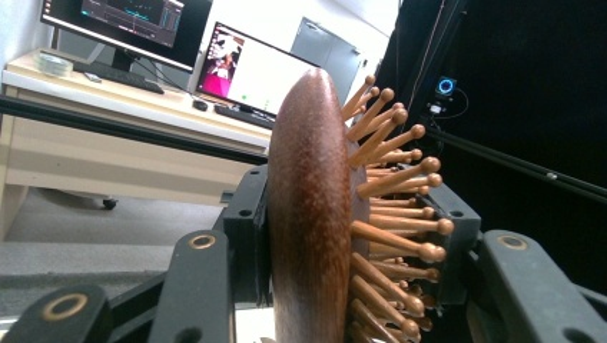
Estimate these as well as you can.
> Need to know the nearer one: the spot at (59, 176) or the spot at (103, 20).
the spot at (59, 176)
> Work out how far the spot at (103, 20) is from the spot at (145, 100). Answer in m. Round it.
0.49 m
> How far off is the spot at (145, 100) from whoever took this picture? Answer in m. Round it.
1.19 m
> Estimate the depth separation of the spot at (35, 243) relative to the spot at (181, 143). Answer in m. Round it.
0.30 m
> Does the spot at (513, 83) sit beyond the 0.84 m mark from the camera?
yep
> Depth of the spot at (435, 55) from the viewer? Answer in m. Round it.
1.31 m
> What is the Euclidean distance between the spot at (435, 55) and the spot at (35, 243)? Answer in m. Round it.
1.87 m
